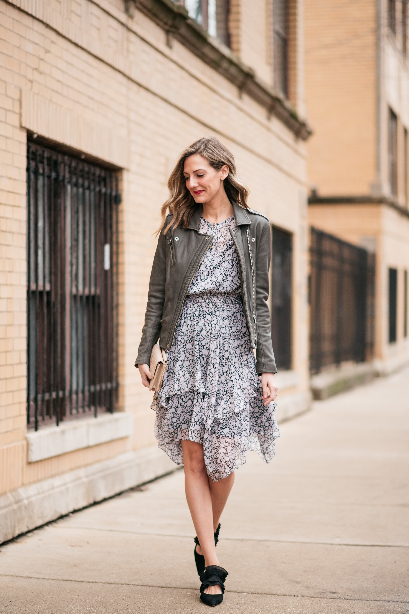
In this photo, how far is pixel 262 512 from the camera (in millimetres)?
5636

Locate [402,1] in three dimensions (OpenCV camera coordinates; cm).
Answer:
(199, -307, 824)

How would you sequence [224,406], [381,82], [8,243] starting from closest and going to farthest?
[224,406], [8,243], [381,82]

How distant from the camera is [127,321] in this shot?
655 cm

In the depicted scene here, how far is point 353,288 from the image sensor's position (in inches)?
694

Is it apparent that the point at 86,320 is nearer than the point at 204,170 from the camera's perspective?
No

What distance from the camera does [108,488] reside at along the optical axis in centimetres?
595

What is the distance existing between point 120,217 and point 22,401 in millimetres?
2003

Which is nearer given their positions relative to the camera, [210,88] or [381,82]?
[210,88]

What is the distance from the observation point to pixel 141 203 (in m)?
6.85

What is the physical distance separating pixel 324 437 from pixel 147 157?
405 cm

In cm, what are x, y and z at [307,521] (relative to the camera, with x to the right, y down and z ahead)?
(69, 142, 539)

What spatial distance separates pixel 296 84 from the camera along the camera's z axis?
12054 mm

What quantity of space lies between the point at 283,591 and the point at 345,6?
1715 centimetres

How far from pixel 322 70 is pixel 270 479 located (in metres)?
14.2

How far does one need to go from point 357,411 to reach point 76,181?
7170 mm

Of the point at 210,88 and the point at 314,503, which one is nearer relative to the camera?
the point at 314,503

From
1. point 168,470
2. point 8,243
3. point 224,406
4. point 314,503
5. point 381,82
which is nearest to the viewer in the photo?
point 224,406

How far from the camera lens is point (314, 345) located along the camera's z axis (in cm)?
1439

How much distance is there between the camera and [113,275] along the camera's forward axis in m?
6.50

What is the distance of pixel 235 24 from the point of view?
954 centimetres

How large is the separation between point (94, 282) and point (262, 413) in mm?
2705

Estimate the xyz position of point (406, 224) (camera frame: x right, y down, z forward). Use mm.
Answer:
(5601, -2285, 22631)
